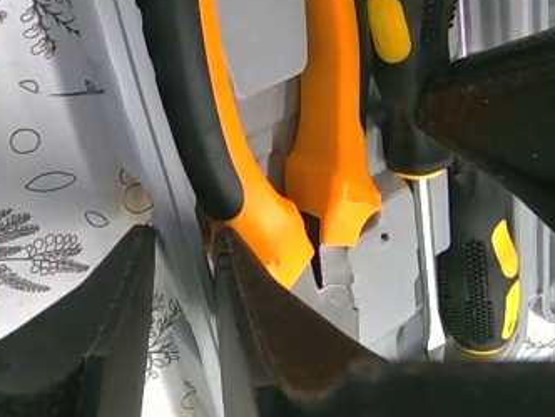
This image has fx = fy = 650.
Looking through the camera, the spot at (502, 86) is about 144 millimetres away.
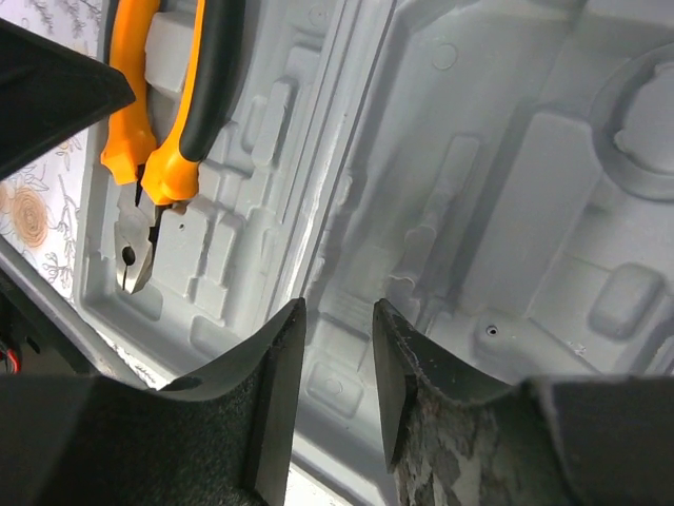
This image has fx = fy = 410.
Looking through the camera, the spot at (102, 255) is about 233 millimetres away.
